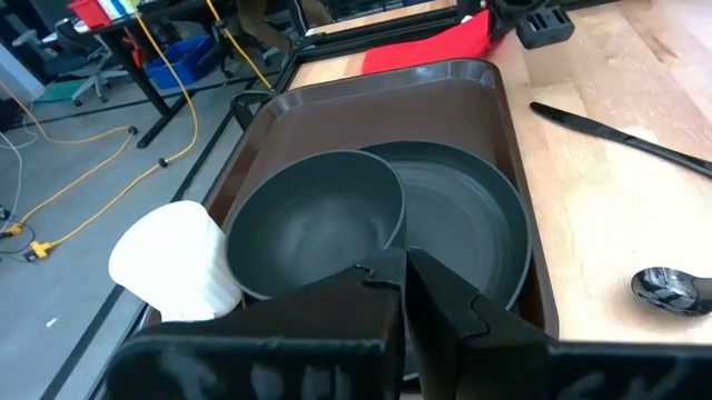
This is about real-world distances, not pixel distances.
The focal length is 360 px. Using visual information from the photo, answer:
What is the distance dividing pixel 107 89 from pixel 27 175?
1.117 m

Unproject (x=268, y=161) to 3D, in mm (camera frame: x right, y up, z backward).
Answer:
(-123, 56, -488)

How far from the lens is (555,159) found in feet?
1.195

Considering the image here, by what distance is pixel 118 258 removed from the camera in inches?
11.22

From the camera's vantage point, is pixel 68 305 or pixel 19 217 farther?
pixel 19 217

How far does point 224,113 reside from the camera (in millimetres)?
2383

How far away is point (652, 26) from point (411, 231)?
1.454ft

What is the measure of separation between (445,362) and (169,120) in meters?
2.872

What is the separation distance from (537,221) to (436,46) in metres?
0.363

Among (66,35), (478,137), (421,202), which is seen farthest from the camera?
(66,35)

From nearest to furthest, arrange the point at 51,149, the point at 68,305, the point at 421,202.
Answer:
the point at 421,202 → the point at 68,305 → the point at 51,149

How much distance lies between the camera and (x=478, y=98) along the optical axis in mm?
461

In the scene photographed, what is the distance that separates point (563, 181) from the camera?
342 mm

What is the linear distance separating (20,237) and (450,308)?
8.963 feet

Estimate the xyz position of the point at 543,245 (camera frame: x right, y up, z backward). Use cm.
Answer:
(15.5, -3.5, -30.2)

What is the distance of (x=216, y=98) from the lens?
101.47 inches

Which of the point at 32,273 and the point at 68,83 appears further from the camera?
the point at 68,83

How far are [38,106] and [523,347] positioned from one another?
456.6 centimetres

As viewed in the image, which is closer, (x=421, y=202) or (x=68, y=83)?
(x=421, y=202)

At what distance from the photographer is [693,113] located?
1.161 feet

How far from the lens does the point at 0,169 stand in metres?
2.666

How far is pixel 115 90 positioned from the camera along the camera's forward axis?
318.7cm

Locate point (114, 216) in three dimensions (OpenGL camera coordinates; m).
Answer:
(-1.310, -0.070, -1.908)
